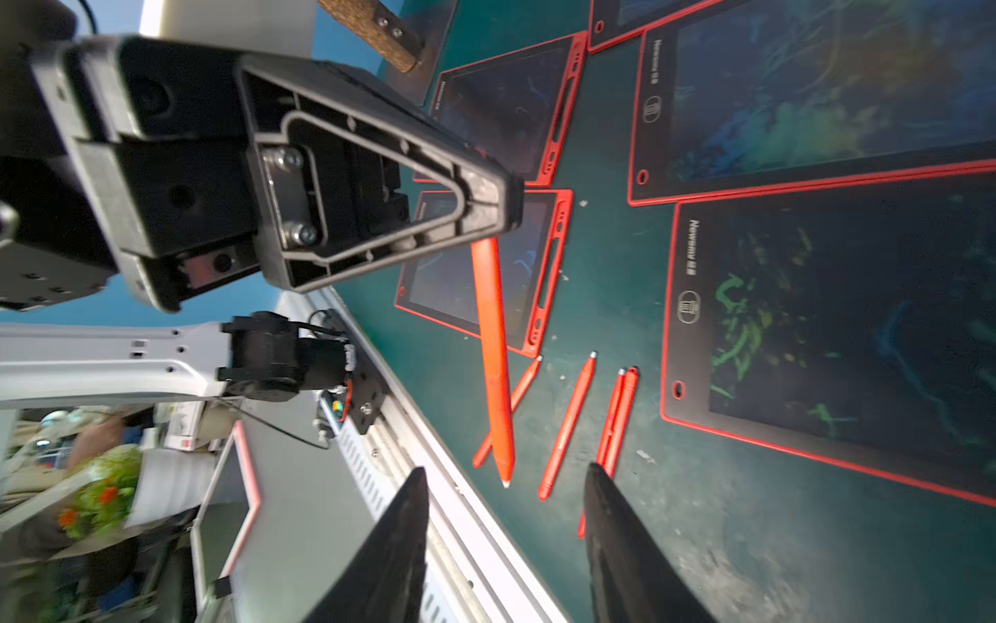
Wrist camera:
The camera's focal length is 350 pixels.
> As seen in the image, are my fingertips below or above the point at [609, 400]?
below
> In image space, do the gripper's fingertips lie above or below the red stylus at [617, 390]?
below
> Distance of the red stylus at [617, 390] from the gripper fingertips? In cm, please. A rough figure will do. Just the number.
18
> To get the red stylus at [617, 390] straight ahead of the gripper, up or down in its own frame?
down
